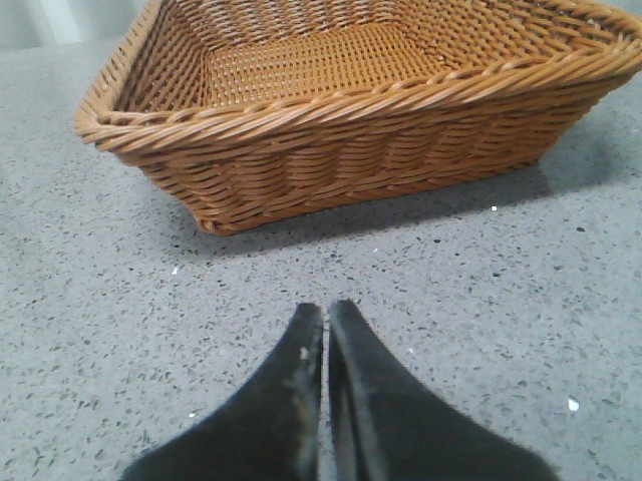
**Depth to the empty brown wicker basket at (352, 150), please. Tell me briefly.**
The empty brown wicker basket at (352, 150) appears at a camera distance of 0.203 m.

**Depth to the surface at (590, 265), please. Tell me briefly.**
The surface at (590, 265) appears at a camera distance of 0.193 m.

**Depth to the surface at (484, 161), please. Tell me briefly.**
The surface at (484, 161) appears at a camera distance of 0.230 m.

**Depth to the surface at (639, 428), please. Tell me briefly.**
The surface at (639, 428) appears at a camera distance of 0.139 m.

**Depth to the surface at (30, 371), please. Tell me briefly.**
The surface at (30, 371) appears at a camera distance of 0.178 m.

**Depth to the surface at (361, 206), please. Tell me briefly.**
The surface at (361, 206) appears at a camera distance of 0.241 m.

